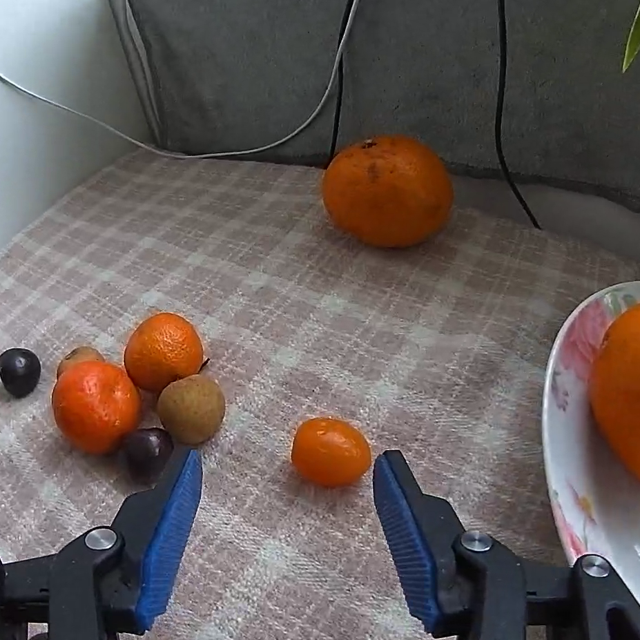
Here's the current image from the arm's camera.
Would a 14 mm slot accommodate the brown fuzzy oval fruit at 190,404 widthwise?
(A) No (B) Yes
A

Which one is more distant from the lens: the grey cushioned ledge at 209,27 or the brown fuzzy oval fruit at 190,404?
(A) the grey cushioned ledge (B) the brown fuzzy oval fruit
A

